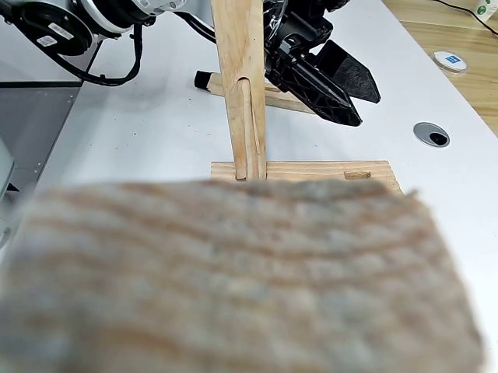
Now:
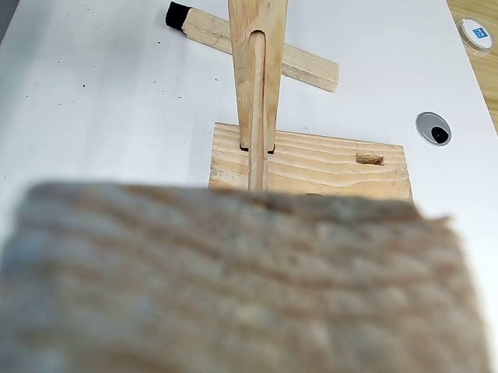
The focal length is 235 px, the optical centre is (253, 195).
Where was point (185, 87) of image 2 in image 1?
[213, 126]
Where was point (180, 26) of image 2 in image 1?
[205, 85]
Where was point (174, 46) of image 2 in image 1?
[201, 100]
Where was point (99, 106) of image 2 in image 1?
[147, 146]
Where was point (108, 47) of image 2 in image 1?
[152, 106]
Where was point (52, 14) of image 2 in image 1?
[107, 87]
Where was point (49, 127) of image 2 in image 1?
[107, 165]
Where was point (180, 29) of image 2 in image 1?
[205, 88]
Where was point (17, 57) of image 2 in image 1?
[80, 118]
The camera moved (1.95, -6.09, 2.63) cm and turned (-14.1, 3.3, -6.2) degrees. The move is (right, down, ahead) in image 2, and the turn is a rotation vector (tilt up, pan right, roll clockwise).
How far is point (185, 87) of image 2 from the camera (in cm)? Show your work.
In image 1: (213, 126)
Lens distortion: small
Corrected for the turn = (213, 126) rotated by (14.1, -3.3, 6.2) degrees = (205, 50)
Disparity in y = 50 - 87 = -37 px
Pixels from centre = 50 - 195 = -145 px
Depth = (focal length * move down - pixels from centre * move ahead) / disparity = (235 * (-6.09) - (-145) * 2.63) / (-37) = (-1431.15 - (-381.35)) / (-37) = -1049.8 / (-37) = 28.4 cm
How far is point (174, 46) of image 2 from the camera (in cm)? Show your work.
In image 1: (201, 100)
Lens distortion: small
Corrected for the turn = (201, 100) rotated by (14.1, -3.3, 6.2) degrees = (193, 14)
Disparity in y = 14 - 46 = -32 px
Pixels from centre = 14 - 195 = -181 px
Depth = (focal length * move down - pixels from centre * move ahead) / disparity = (235 * (-6.09) - (-181) * 2.63) / (-32) = (-1431.15 - (-476.03)) / (-32) = -955.12 / (-32) = 29.8 cm
